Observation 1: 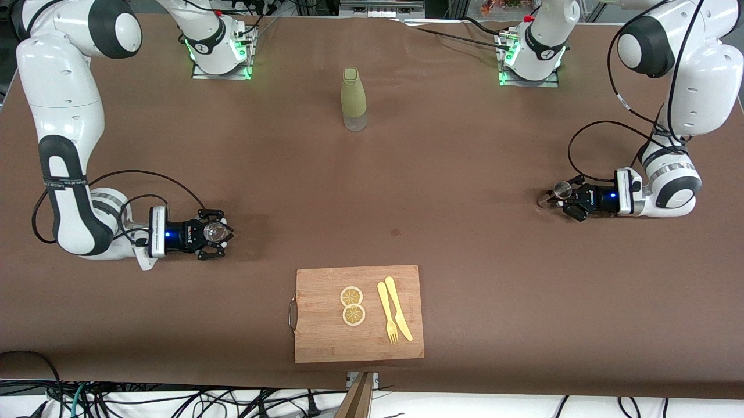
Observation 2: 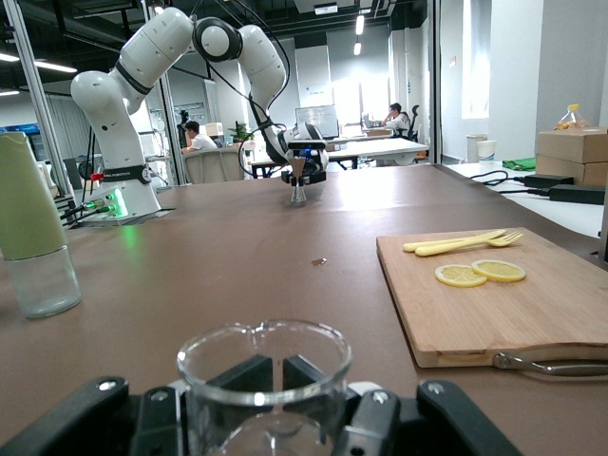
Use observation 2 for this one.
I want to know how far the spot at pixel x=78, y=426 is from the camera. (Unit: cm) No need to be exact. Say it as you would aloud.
nine centimetres
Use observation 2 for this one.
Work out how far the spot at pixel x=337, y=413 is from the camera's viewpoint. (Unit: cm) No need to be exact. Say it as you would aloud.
eleven centimetres
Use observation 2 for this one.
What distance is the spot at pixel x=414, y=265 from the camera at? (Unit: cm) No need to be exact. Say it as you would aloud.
forty-eight centimetres
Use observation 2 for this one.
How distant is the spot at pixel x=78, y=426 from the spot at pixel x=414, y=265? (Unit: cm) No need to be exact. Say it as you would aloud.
forty-four centimetres
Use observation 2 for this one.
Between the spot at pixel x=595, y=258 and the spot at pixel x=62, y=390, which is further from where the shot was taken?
the spot at pixel x=595, y=258
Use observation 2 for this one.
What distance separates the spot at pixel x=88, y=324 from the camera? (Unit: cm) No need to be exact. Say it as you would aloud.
forty-five centimetres
